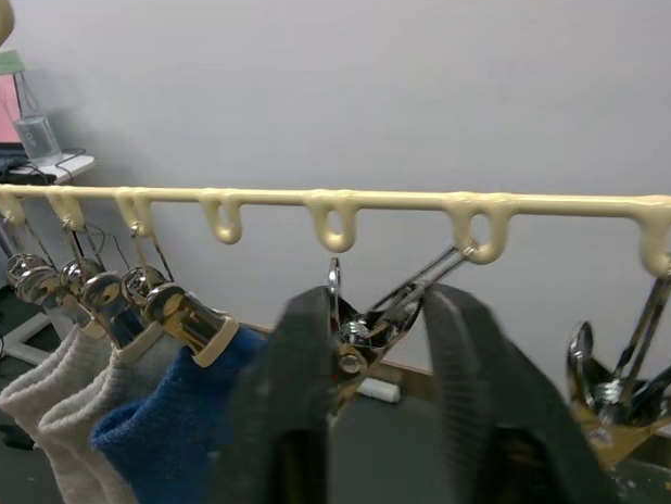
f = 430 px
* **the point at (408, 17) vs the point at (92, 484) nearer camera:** point at (92, 484)
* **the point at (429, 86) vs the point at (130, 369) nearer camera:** point at (130, 369)
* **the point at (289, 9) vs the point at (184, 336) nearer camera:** point at (184, 336)
